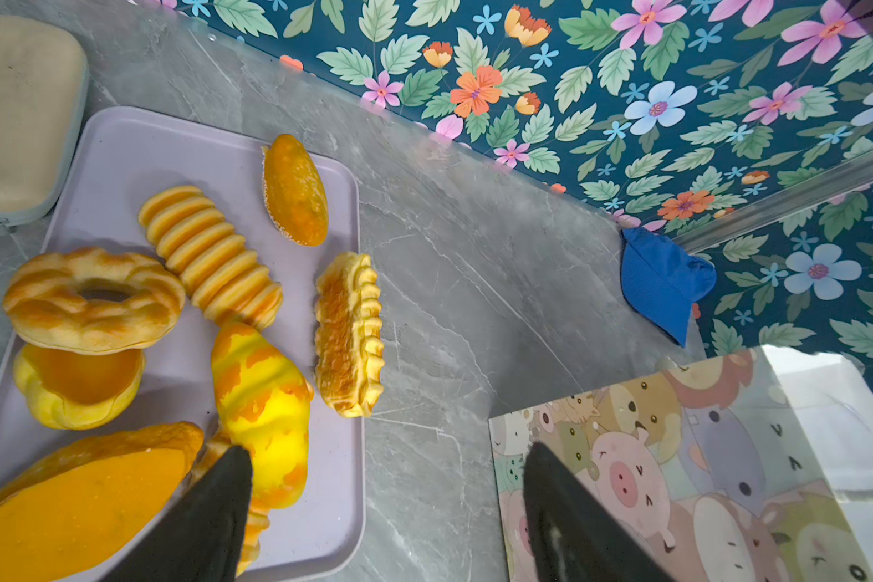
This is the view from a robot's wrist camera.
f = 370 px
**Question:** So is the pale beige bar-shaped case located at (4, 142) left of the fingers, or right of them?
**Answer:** left

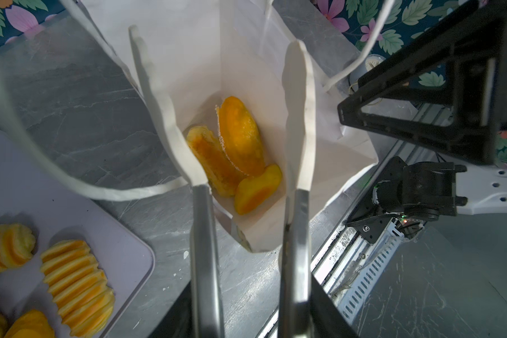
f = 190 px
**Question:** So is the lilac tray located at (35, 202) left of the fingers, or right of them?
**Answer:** left

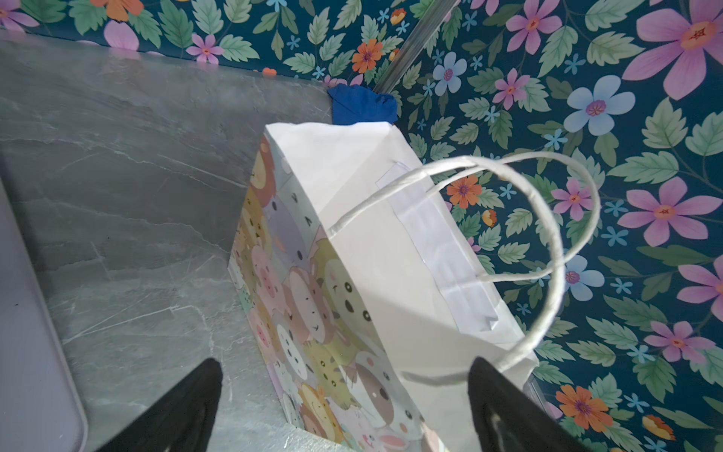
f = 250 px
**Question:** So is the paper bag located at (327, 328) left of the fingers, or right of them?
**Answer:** left

